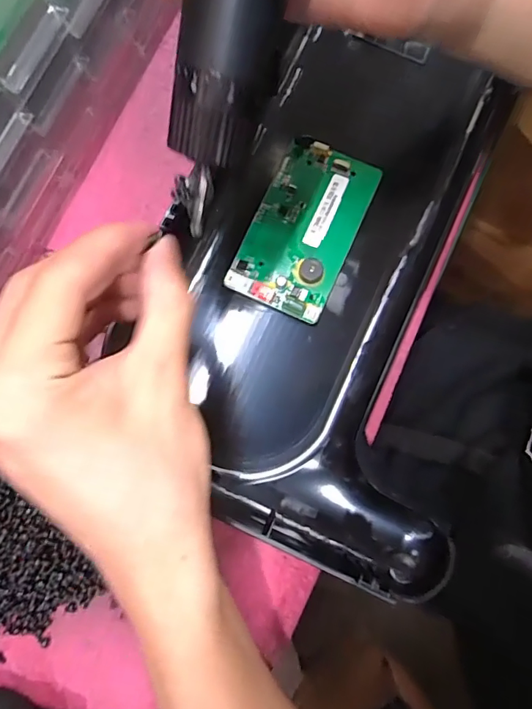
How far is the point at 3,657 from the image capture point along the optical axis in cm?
25.8

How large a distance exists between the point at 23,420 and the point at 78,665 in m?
0.195

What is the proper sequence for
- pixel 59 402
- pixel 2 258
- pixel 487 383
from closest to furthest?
1. pixel 59 402
2. pixel 2 258
3. pixel 487 383

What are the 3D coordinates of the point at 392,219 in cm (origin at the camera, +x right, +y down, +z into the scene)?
(10.5, -11.2, 40.4)

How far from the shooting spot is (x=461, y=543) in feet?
1.184

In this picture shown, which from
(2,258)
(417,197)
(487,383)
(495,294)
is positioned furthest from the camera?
(495,294)

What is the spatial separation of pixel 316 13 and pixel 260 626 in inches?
11.51

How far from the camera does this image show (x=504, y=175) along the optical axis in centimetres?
81.5

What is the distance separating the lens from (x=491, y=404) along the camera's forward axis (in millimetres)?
439

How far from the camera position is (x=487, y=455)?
1.366 ft

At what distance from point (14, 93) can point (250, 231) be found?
137 millimetres

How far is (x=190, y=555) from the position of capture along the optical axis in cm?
16.6

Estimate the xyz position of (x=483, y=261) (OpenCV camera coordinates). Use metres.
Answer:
(0.397, -0.170, 0.889)

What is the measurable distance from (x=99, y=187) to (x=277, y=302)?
136mm

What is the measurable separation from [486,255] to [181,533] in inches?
34.35

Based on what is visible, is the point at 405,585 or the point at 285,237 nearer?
the point at 405,585

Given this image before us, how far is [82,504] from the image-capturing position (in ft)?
0.503

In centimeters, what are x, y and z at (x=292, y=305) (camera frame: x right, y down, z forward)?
(1.5, -2.8, 28.2)

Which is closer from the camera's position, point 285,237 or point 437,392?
point 285,237

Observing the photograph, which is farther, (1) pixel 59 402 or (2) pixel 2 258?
(2) pixel 2 258

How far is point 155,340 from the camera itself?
17.0cm

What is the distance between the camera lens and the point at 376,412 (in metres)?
0.287

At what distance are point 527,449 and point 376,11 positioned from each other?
0.332 meters
